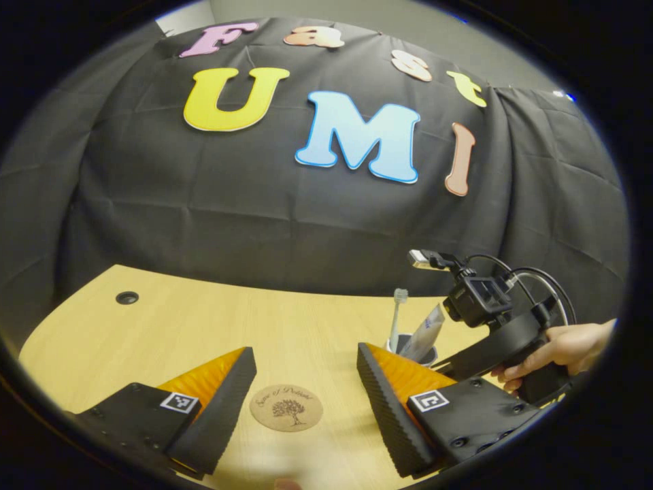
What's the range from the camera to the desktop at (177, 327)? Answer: Along the camera's viewing axis, the desktop at (177, 327) is 31 cm out.
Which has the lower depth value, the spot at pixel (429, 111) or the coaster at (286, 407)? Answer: In the depth comparison of the spot at pixel (429, 111) and the coaster at (286, 407), the closer one is the coaster at (286, 407).
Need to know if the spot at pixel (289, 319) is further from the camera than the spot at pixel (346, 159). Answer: no
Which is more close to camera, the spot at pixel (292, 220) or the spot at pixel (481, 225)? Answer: Between the spot at pixel (292, 220) and the spot at pixel (481, 225), the one that comes first in depth is the spot at pixel (292, 220).
